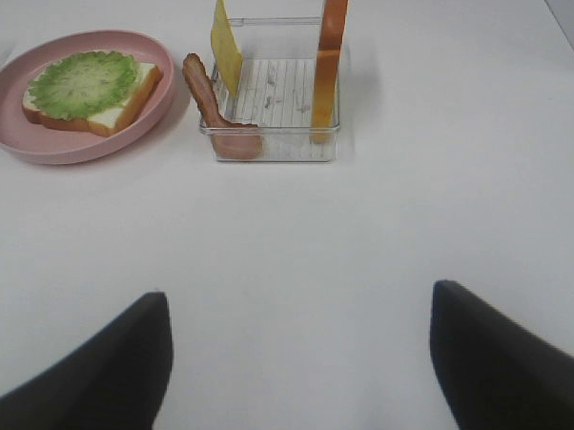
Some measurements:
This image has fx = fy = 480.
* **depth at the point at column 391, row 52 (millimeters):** 568
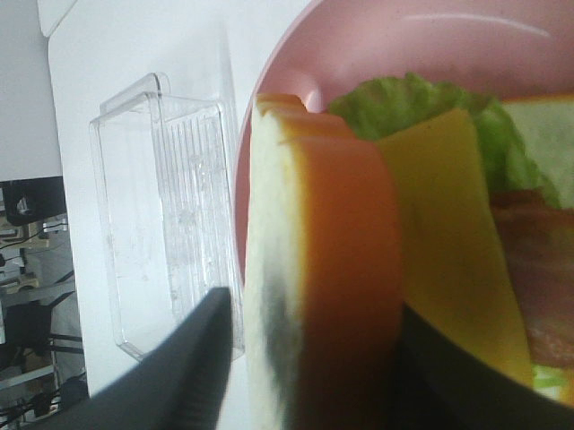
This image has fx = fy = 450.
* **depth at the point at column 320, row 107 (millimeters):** 207
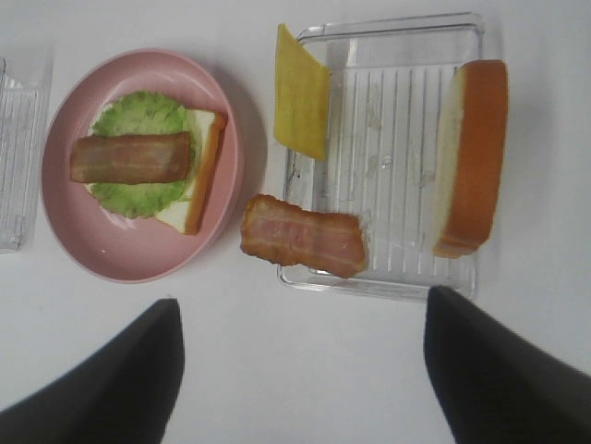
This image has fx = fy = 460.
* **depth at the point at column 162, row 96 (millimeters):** 398
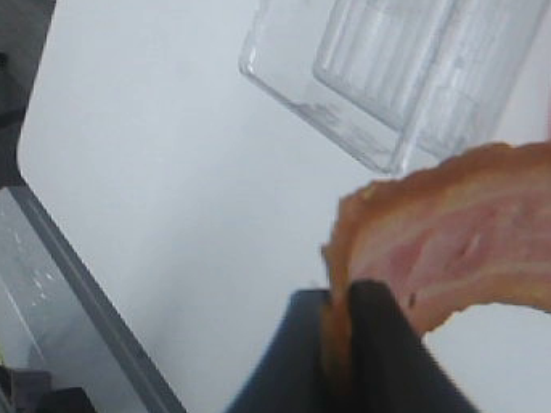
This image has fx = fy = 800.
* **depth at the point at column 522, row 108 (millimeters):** 362
